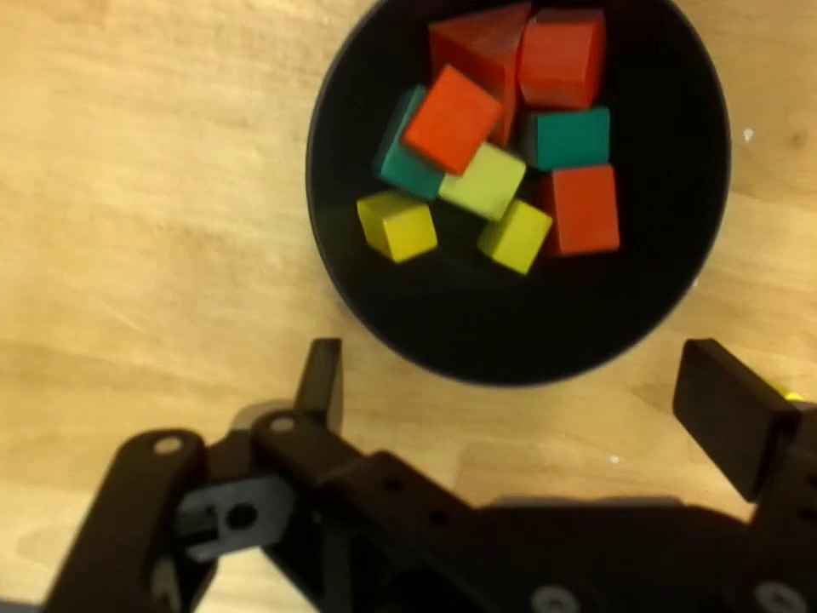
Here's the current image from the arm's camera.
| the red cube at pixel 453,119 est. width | 2.9 cm |
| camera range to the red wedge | 25.3 cm |
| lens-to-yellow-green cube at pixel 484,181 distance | 27.4 cm |
